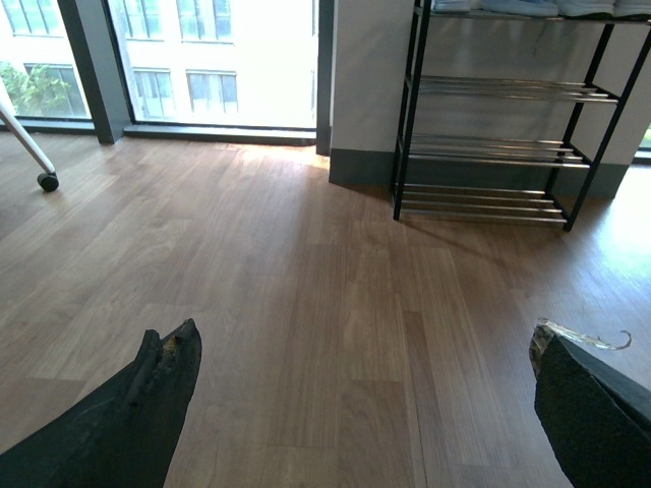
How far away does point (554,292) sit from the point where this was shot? 36.0 in
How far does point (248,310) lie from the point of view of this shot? 33.5 in
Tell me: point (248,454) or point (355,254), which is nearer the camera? point (248,454)
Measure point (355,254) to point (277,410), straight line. 18.3 in
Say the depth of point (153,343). 3.3 in
